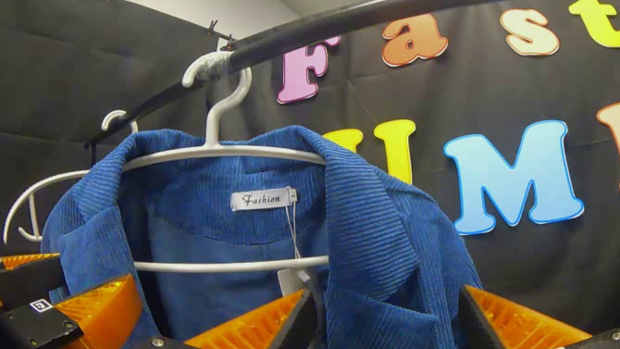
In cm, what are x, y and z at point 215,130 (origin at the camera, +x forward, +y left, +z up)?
(22.8, 7.8, 3.7)

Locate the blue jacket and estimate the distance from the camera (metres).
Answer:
[366, 280], 0.188 metres

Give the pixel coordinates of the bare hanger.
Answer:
(51, 180)

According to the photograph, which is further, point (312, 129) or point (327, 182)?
point (312, 129)

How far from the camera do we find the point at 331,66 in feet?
3.41

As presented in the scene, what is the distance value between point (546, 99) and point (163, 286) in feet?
3.08

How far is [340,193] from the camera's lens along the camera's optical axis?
20.0 cm

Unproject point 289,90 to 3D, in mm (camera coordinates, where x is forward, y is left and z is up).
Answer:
(1101, 91, 361)

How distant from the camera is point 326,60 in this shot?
3.394 ft

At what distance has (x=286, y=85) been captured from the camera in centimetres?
111.2

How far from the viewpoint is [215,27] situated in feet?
4.54

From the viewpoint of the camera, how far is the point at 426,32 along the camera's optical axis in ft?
2.79

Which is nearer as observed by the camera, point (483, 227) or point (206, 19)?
point (483, 227)

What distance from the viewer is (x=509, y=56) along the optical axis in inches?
26.93

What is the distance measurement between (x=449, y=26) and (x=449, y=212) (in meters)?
0.71

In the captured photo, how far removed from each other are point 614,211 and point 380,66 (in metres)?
0.91

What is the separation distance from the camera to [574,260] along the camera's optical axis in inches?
20.31

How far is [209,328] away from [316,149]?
0.698 feet

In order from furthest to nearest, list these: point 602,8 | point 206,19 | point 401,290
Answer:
1. point 206,19
2. point 602,8
3. point 401,290
